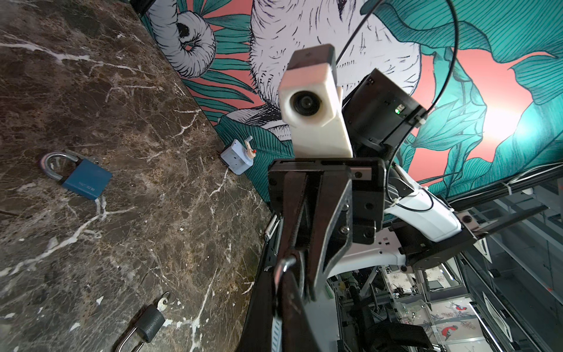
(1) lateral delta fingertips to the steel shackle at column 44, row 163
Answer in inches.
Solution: Left: 11.2 in
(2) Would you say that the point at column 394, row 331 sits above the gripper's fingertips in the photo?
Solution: No
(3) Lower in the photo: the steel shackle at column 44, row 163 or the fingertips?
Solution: The fingertips
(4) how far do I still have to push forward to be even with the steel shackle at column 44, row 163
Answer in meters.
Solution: 0.164 m
